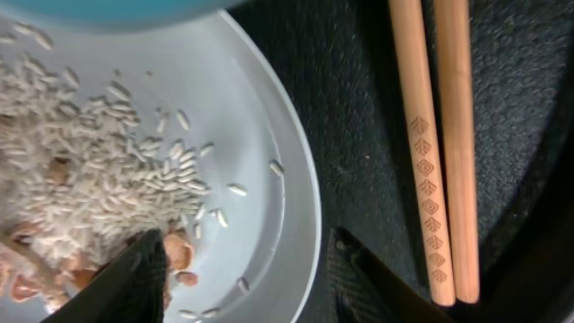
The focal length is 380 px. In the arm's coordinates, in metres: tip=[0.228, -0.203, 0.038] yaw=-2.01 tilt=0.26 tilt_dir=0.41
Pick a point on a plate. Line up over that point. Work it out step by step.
Plate: pixel (193, 66)
Spot straight below the gripper: (271, 174)
Gap right in the image ~ -0.027 m
Gap up in the image ~ 0.038 m
Image right, in the arm's axes = (cos(yaw), sin(yaw)) = (cos(-2.01), sin(-2.01)) = (-0.425, -0.905)
Image up, in the arm's axes = (-sin(yaw), cos(yaw)) = (0.905, -0.425)
Move = gap right * image right + gap up * image up = -0.027 * (-0.425, -0.905) + 0.038 * (0.905, -0.425) = (0.046, 0.008) m
Target = tip + move = (0.228, -0.203) + (0.046, 0.008) = (0.274, -0.195) m
Distance to move = sqrt(0.046**2 + 0.008**2) = 0.047 m
Lined up before moving (within 0.02 m)? 0.047 >= 0.02, so no
